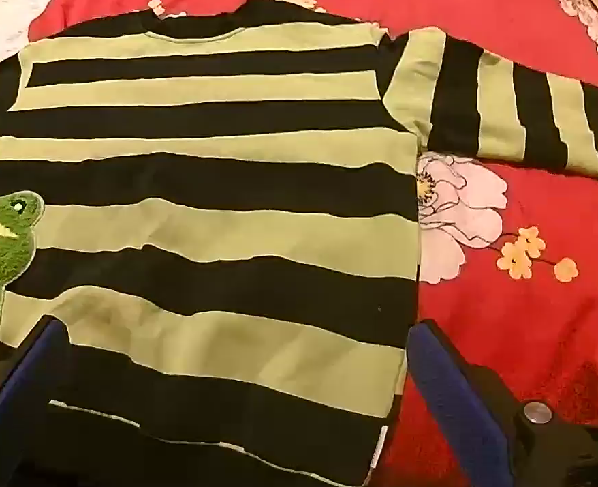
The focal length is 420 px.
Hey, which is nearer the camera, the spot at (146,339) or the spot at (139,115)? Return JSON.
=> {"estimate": "spot at (146,339)"}
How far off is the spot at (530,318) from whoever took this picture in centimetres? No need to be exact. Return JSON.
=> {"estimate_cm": 24}
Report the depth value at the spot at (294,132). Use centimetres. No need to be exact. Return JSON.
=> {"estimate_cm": 33}
